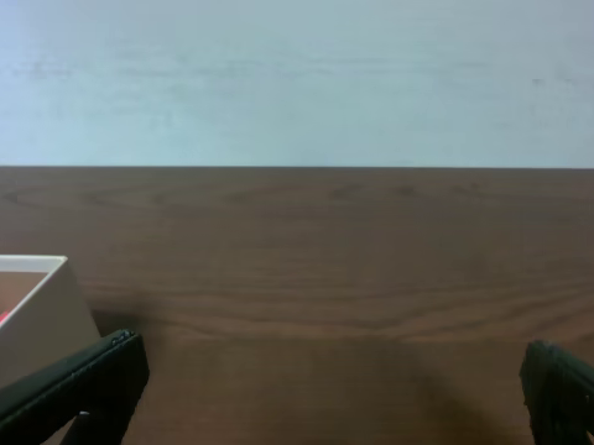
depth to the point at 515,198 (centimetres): 50.4
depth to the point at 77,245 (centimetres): 45.6
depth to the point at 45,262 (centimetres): 25.4
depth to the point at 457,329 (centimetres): 32.0
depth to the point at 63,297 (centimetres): 24.8
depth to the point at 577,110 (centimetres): 52.8
